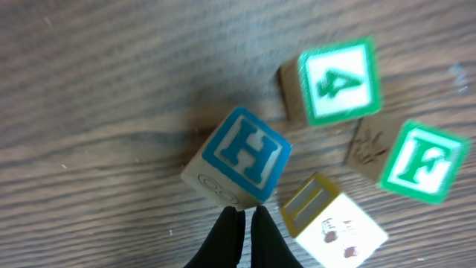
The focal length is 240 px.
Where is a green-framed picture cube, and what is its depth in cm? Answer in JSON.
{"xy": [329, 75], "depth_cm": 9.2}
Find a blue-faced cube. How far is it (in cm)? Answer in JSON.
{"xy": [233, 170], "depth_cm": 8.6}
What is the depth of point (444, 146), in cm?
9.7
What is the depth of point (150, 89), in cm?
12.0
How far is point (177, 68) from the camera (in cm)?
11.8
